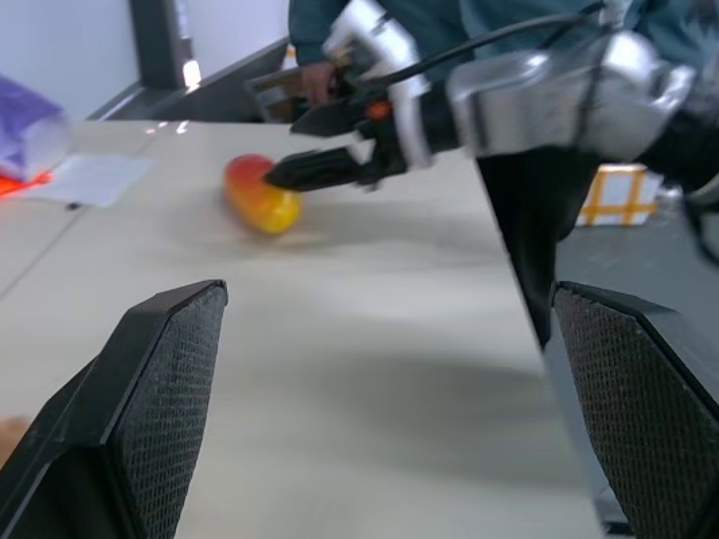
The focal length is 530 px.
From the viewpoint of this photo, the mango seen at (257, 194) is 44.0 cm away.
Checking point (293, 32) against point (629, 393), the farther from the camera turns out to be point (293, 32).
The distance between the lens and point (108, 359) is 6.7 cm.
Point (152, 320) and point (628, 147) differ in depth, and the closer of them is point (152, 320).
